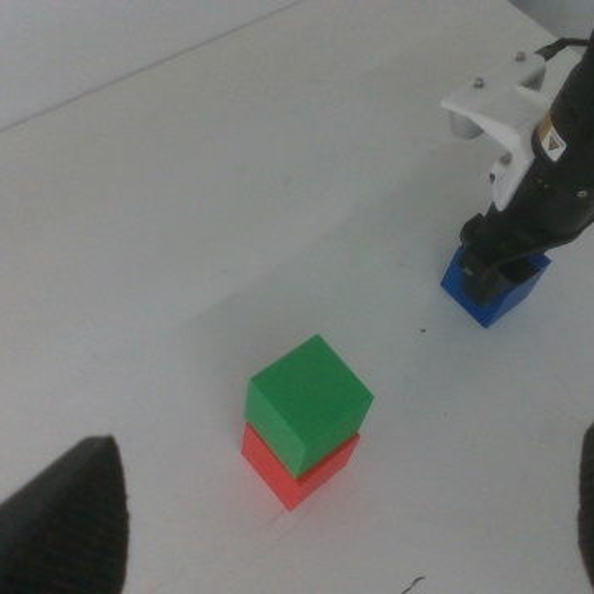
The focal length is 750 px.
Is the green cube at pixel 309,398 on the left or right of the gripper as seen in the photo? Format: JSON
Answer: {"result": "left"}
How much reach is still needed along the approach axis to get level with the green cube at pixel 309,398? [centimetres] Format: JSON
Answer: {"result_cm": 25.2}
